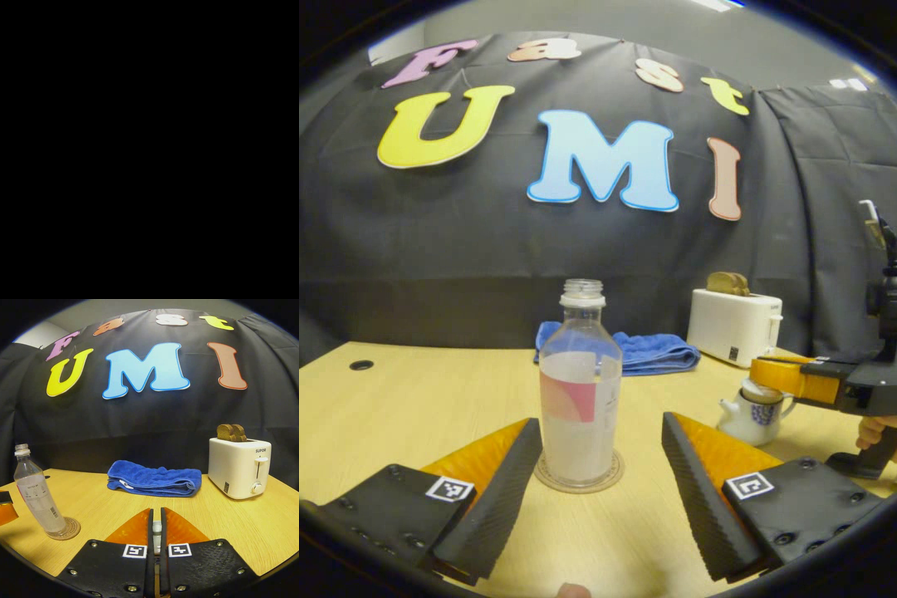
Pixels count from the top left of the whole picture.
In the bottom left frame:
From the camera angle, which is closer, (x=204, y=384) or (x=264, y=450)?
(x=264, y=450)

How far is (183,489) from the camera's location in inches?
13.70

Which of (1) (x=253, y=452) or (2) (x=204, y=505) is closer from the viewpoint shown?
(1) (x=253, y=452)

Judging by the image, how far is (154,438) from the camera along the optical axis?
1.656 ft

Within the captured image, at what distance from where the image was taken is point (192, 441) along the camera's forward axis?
489mm

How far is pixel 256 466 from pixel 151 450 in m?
0.376

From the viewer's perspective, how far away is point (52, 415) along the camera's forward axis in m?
0.540

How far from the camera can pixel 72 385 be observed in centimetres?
48.7

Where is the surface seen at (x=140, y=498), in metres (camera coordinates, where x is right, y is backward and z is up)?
(-0.025, -0.344, -0.159)

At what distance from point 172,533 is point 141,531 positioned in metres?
0.025

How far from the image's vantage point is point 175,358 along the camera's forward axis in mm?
432

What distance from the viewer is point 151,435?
1.654ft

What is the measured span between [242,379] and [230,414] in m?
0.225

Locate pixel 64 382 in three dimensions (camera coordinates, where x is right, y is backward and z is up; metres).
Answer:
(-0.445, -0.489, 0.390)

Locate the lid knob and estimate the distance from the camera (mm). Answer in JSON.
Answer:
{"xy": [157, 529], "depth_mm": 92}

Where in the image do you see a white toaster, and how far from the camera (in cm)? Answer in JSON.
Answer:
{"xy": [239, 467], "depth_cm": 25.4}

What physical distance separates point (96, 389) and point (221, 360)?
590mm

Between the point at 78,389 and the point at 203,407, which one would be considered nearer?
the point at 203,407

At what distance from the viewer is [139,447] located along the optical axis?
0.519 m

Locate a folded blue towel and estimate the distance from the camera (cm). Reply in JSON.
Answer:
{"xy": [155, 478], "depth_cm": 43.4}
